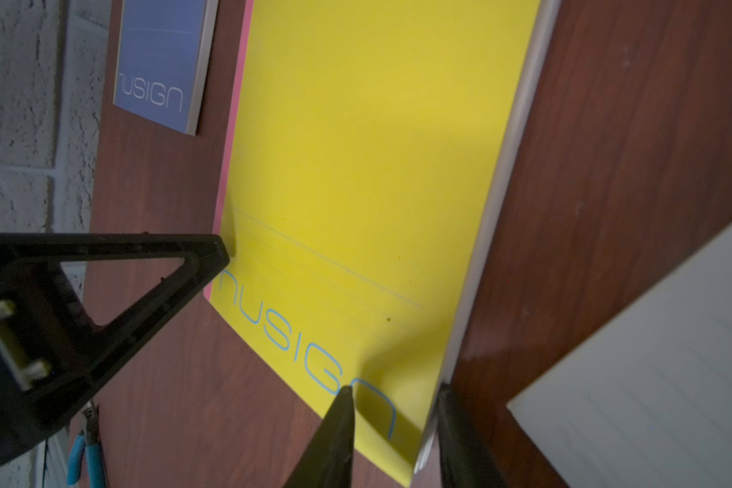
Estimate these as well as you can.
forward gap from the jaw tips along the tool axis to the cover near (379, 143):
4 cm
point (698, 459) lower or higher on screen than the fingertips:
lower
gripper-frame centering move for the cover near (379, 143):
1 cm to the left, 7 cm up
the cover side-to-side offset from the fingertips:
1 cm to the left
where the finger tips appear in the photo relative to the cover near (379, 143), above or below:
below
